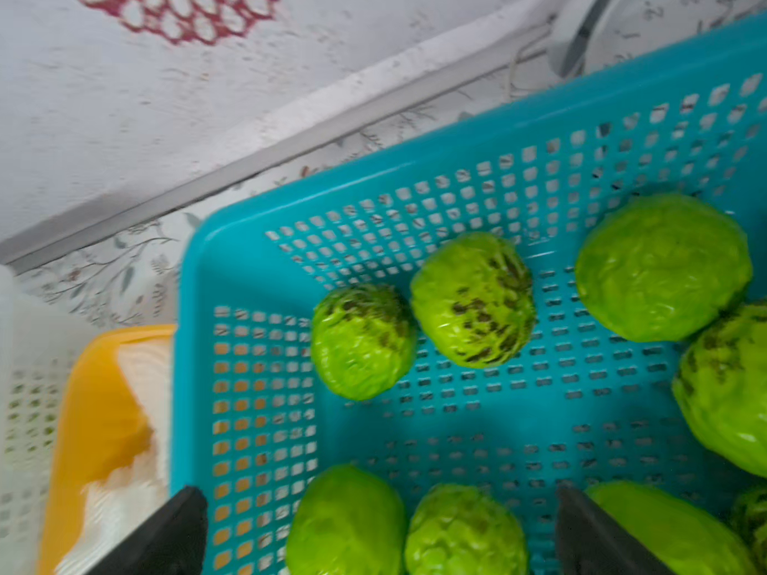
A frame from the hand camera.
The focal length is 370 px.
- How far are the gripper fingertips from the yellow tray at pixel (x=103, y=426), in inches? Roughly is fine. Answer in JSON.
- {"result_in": 13}
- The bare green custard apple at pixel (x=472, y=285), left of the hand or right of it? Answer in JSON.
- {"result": "right"}
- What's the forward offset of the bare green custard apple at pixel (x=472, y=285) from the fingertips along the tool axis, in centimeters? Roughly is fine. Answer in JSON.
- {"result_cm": 11}
